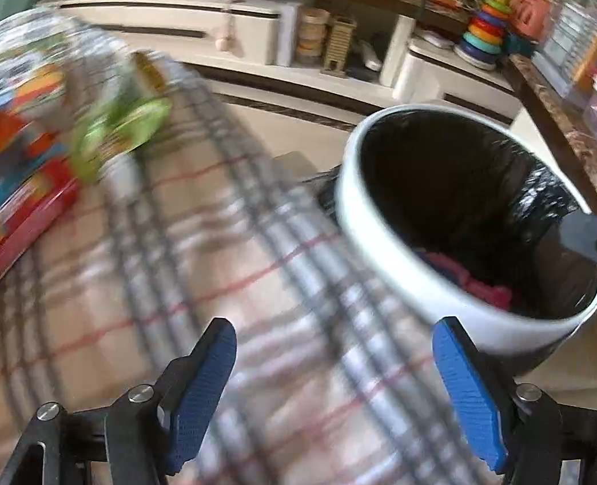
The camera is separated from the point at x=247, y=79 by 1.080 m.
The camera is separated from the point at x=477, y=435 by 0.070 m.
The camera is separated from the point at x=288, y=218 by 0.185 m.
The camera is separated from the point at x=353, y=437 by 0.129 m.
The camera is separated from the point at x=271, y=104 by 1.086 m.
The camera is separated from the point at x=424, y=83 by 0.942 m.
